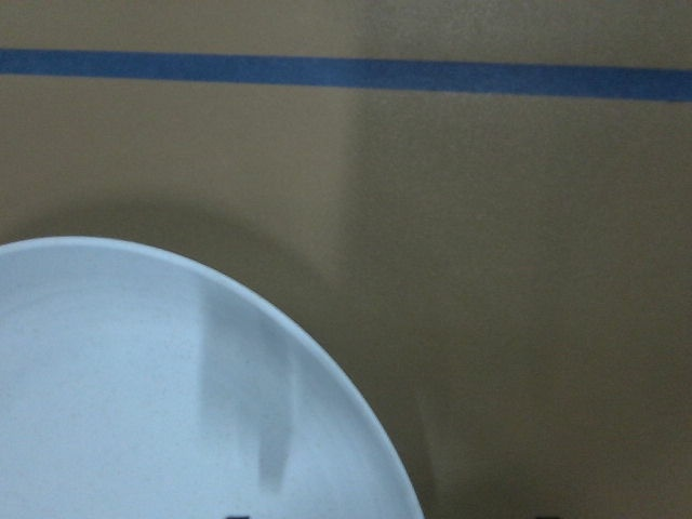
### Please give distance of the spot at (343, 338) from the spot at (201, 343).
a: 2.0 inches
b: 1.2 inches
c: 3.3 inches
a

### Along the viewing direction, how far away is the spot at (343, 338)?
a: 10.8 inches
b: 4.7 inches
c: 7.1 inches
c

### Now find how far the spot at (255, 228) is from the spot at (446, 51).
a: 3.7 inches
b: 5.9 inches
a

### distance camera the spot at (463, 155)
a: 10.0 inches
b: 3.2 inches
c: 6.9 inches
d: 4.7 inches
c

